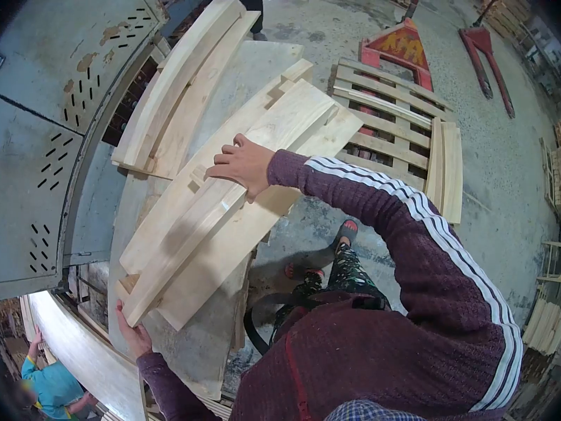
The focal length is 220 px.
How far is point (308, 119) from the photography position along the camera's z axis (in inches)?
16.44

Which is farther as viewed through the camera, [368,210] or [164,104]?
[164,104]

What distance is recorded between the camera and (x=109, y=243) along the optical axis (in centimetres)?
71.4

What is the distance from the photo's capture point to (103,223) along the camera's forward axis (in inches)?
25.80

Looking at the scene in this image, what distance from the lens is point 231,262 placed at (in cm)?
52.0

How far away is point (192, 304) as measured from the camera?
20.30 inches

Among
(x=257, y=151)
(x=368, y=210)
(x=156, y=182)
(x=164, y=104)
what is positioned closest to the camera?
(x=368, y=210)

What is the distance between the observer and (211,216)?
0.400 metres

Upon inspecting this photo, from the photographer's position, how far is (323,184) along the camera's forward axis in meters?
0.320

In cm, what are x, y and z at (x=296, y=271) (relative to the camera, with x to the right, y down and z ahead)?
(9.4, 36.8, 127.1)

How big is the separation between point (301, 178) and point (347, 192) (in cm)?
7.5

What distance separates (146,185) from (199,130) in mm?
240

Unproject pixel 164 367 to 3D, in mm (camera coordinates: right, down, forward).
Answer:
(-257, 345, 331)

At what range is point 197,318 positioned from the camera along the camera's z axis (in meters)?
0.531

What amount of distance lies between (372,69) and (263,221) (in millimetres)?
1567

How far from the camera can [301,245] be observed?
1.333 metres

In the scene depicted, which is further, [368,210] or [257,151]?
[257,151]

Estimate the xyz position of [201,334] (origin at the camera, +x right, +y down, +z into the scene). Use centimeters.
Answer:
(-23.0, 36.0, 52.3)

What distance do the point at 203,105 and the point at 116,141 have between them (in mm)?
346

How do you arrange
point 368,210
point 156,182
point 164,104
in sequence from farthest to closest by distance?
point 156,182, point 164,104, point 368,210

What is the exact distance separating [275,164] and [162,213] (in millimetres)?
381

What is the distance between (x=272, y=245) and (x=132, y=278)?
92.0 centimetres
